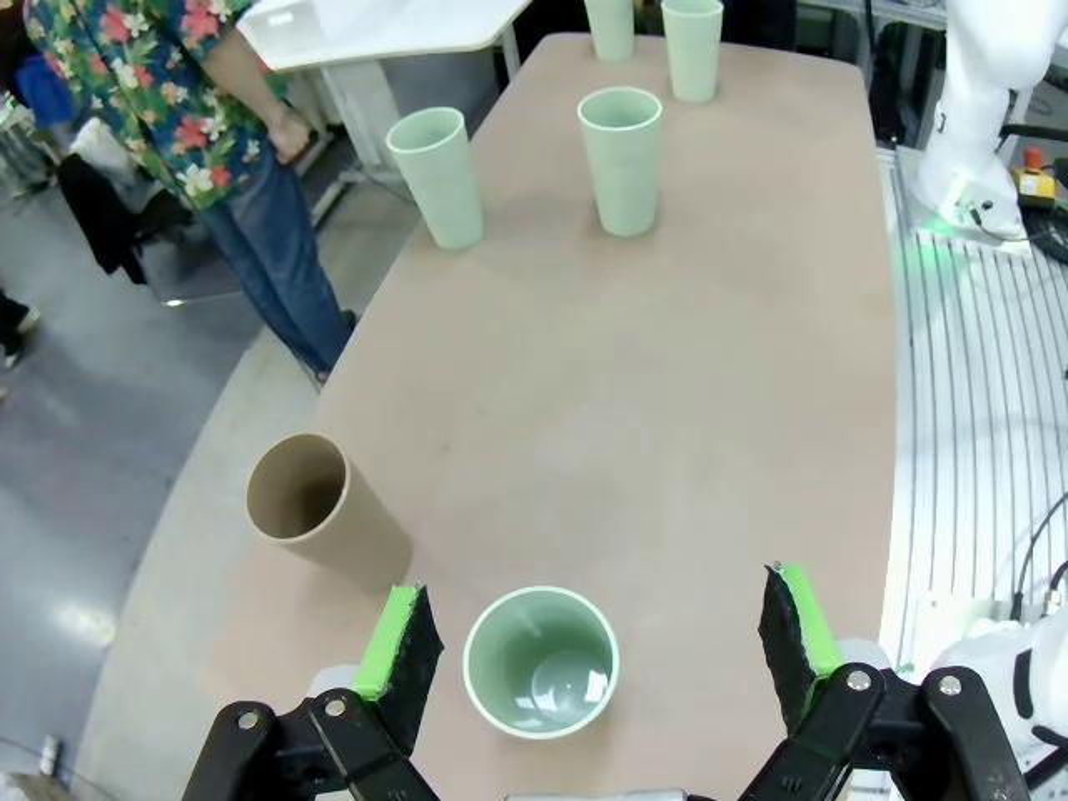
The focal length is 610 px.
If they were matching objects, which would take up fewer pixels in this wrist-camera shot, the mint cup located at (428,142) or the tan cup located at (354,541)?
the mint cup
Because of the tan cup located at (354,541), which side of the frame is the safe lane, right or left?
right
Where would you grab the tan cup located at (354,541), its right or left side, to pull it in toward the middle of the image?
right
